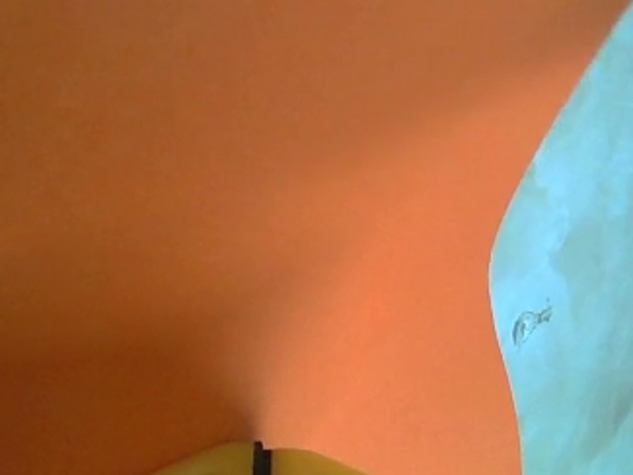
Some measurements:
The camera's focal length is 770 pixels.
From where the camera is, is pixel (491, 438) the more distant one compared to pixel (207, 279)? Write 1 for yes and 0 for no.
1
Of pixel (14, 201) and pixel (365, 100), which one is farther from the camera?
pixel (365, 100)
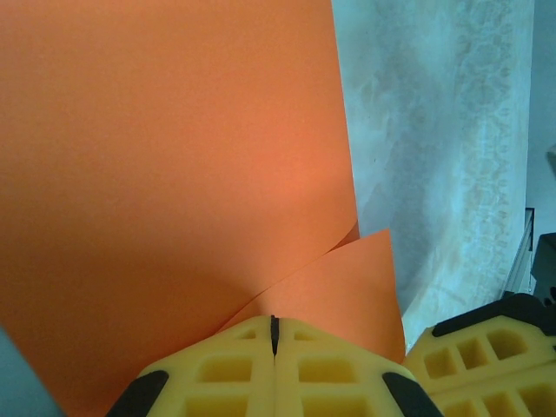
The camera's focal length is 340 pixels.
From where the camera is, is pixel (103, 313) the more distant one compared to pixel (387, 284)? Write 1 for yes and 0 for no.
0
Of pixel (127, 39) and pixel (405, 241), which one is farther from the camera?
pixel (405, 241)
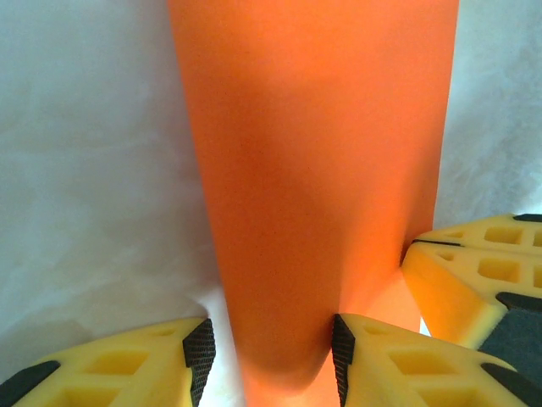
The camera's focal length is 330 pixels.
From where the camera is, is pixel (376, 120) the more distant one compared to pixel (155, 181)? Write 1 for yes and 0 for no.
1
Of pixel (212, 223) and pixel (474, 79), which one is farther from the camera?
pixel (474, 79)
